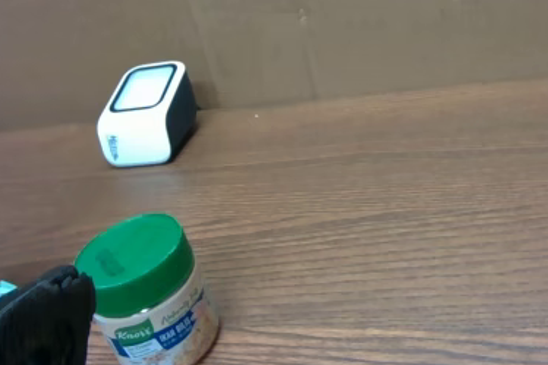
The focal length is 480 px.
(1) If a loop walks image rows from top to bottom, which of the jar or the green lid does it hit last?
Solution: the jar
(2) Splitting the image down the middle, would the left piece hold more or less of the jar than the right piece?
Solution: more
